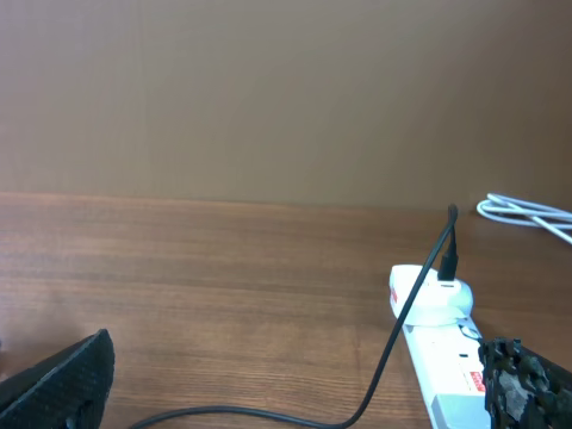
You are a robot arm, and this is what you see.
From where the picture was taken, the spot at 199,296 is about 42 centimeters away.
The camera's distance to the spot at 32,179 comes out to 65 centimeters.
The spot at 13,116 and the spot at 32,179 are 10 centimeters apart.
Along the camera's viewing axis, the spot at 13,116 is 60 centimeters out.
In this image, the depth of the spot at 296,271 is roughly 47 centimeters.
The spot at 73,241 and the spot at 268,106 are 33 centimeters apart.
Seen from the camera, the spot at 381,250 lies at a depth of 52 centimeters.
